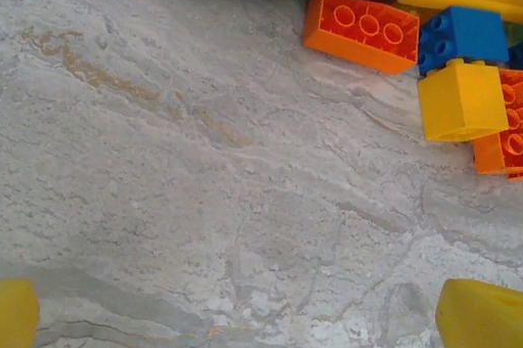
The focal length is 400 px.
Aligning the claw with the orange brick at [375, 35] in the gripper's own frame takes 0.080 m to the right and 0.032 m up.
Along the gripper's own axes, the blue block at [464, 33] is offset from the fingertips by 0.133 m to the right, 0.034 m up and 0.172 m forward.
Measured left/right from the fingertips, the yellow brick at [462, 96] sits 0.126 m to the right.
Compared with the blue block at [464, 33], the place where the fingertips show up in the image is lower.
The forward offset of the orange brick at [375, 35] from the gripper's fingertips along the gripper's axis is 0.170 m.
